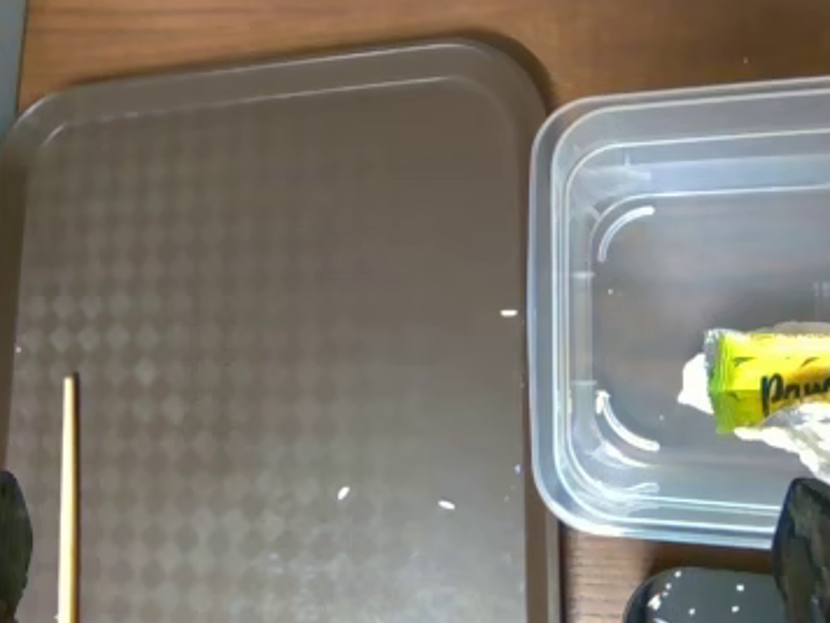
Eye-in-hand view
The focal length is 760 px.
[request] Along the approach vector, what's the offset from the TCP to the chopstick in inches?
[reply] ~10.2 in
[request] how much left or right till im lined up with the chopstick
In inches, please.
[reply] Left 6.7 in
